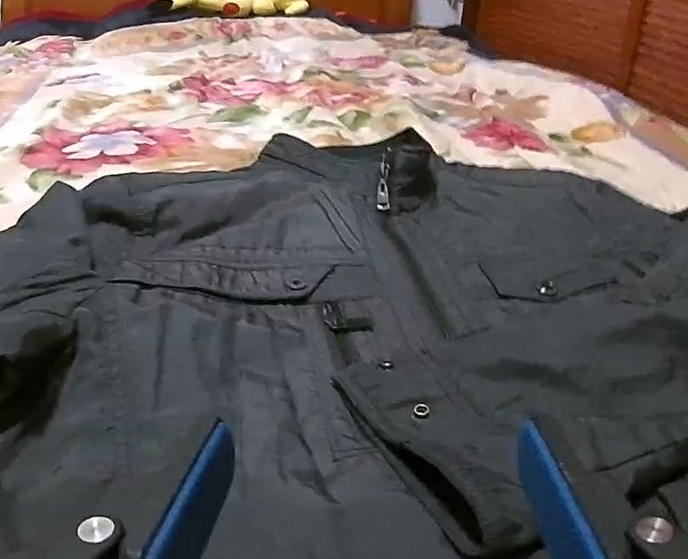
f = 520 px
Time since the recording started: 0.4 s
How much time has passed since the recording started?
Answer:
0.4 seconds
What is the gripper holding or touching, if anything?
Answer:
The gripper doesn't appear to be holding anything; nothing is between its fingers except the view of what lies beyond.
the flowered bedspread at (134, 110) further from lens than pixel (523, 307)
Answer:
yes
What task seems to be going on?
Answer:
It looks like a garment laid out on a bed is about to be handled, perhaps folded, though the exact task isn't clear.
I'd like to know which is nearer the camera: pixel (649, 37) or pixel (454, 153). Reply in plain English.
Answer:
In the depth comparison of pixel (649, 37) and pixel (454, 153), the closer one is pixel (454, 153).
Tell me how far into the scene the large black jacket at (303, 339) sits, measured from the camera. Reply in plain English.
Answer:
The distance from the camera to the large black jacket at (303, 339) comes out to 0.289 metres.
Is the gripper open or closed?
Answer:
The gripper is open, with its two blue fingers spread apart.
